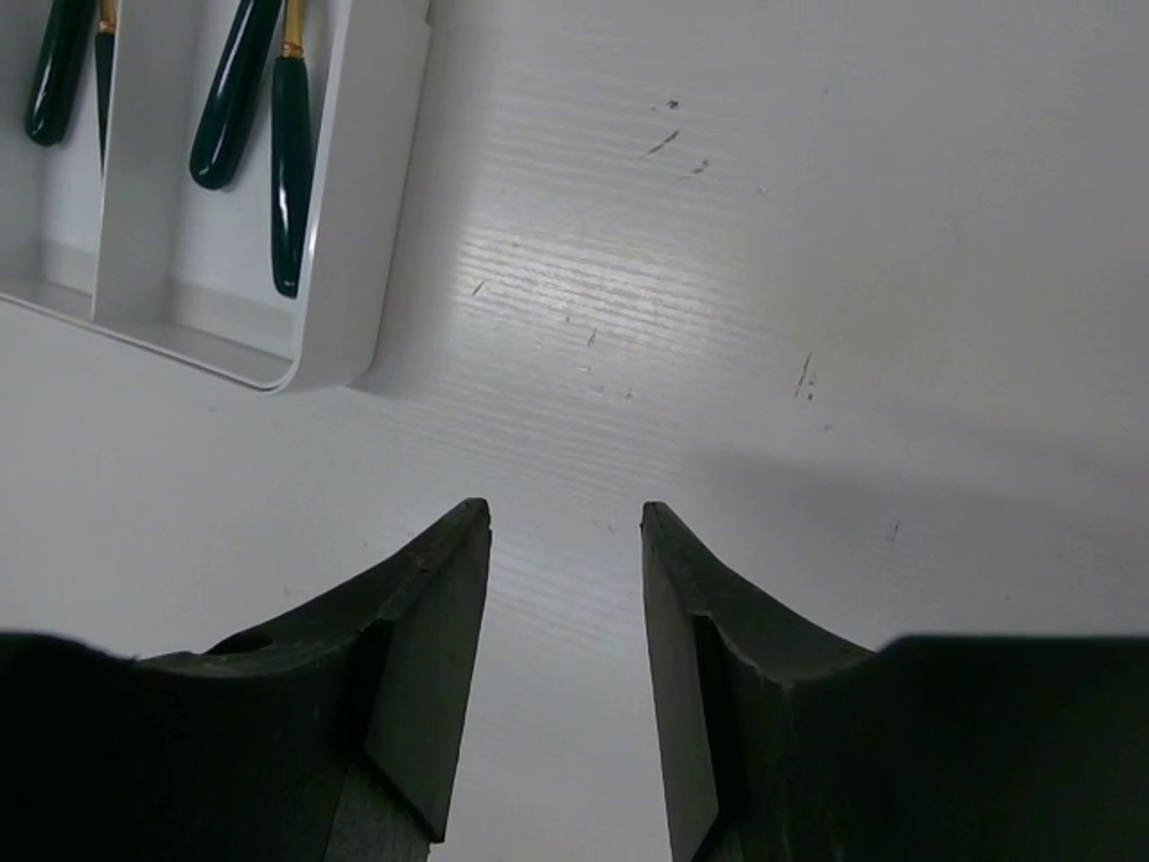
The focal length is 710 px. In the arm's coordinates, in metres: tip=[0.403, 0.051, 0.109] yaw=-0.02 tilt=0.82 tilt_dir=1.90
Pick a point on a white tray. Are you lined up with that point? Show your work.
White tray: at (137, 255)
Where the gripper would land if it went straight down: (671, 454)
Error right in the picture ≈ -0.216 m
Error up in the picture ≈ 0.072 m
Picture right, in the arm's axes = (cos(yaw), sin(yaw)) = (cos(-0.02), sin(-0.02)) = (1.000, -0.020)
Picture up, in the arm's axes = (-sin(yaw), cos(yaw)) = (0.020, 1.000)
Move = error right × picture right + error up × picture up = -0.216 × (1.000, -0.020) + 0.072 × (0.020, 1.000) = (-0.215, 0.076) m
New position = tip + move = (0.403, 0.051) + (-0.215, 0.076) = (0.188, 0.127) m
Length of the move = √((-0.215)² + 0.076²) = 0.228 m
Lined up (within 0.02 m)? 0.228 ≥ 0.02, so no
